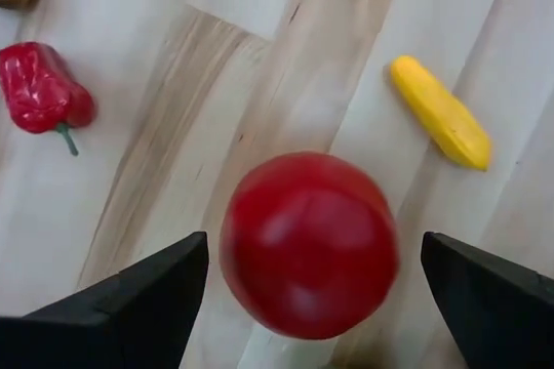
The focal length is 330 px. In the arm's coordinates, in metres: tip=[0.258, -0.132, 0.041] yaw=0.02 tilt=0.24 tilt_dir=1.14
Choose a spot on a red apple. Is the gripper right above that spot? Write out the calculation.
Red apple: pixel (309, 244)
Spot straight below the gripper: (317, 245)
Error right in the image ≈ -0.004 m
Error up in the image ≈ 0.002 m
Image right, in the arm's axes = (cos(yaw), sin(yaw)) = (cos(0.02), sin(0.02)) = (1.000, 0.020)
Image up, in the arm's axes = (-sin(yaw), cos(yaw)) = (-0.020, 1.000)
Move = error right × image right + error up × image up = -0.004 × (1.000, 0.020) + 0.002 × (-0.020, 1.000) = (-0.004, 0.002) m
New position = tip + move = (0.258, -0.132) + (-0.004, 0.002) = (0.254, -0.130) m
Length of the move = √((-0.004)² + 0.002²) = 0.004 m
Lined up (within 0.02 m)? 0.004 < 0.02, so yes
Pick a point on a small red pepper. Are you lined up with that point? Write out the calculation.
Small red pepper: pixel (40, 84)
Spot straight below the gripper: (317, 245)
Error right in the image ≈ -0.100 m
Error up in the image ≈ 0.056 m
Image right, in the arm's axes = (cos(yaw), sin(yaw)) = (cos(0.02), sin(0.02)) = (1.000, 0.020)
Image up, in the arm's axes = (-sin(yaw), cos(yaw)) = (-0.020, 1.000)
Move = error right × image right + error up × image up = -0.100 × (1.000, 0.020) + 0.056 × (-0.020, 1.000) = (-0.101, 0.054) m
New position = tip + move = (0.258, -0.132) + (-0.101, 0.054) = (0.157, -0.078) m
Length of the move = √((-0.101)² + 0.054²) = 0.115 m
Lined up (within 0.02 m)? 0.115 ≥ 0.02, so no
